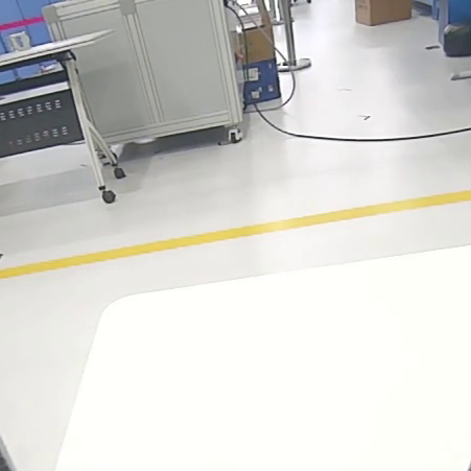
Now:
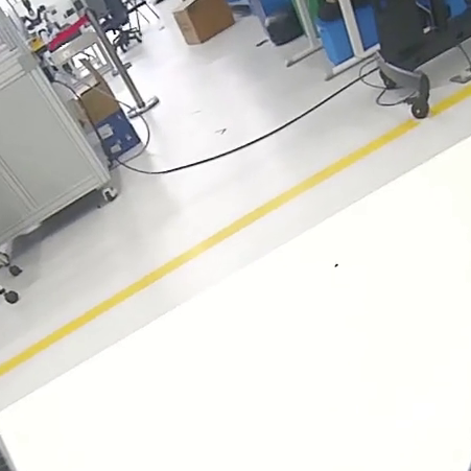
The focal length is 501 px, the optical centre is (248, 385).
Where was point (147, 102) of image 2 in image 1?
[299, 62]
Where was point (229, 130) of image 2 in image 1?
[371, 118]
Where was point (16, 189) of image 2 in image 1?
[149, 96]
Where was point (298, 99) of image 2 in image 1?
[451, 115]
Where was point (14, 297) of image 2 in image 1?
[111, 197]
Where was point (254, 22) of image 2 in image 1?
[431, 24]
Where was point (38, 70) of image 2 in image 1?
out of view
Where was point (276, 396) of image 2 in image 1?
[460, 386]
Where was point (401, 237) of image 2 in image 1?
out of view
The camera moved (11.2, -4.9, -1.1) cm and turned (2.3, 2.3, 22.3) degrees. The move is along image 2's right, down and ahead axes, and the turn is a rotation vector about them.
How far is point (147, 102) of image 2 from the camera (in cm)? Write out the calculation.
In image 1: (299, 62)
Lens distortion: too large to triangulate
Estimated depth ≈ 421.2 cm
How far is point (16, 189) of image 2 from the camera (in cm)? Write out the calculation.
In image 1: (149, 96)
Lens distortion: too large to triangulate
Estimated depth ≈ 286.2 cm
